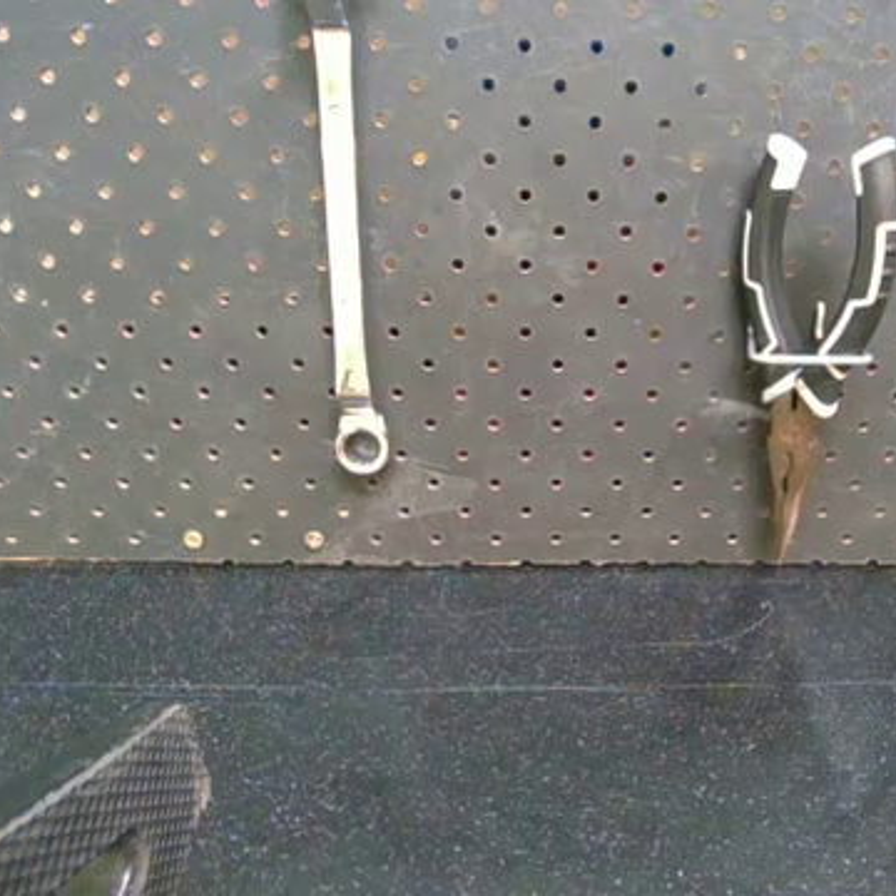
Test item: indicate whether the pegboard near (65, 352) is located left or right of the gripper.

left

Approach-axis distance from fingertips to the pliers, please.

0.246 m

How far must I push the gripper forward so the fingertips line up with the silver wrench?

0.224 m

In this wrist-cam shot, is the pliers on the left or the right side of the fingers?

right

Which way should the end effector shift to line up with the silver wrench, left or right?

left

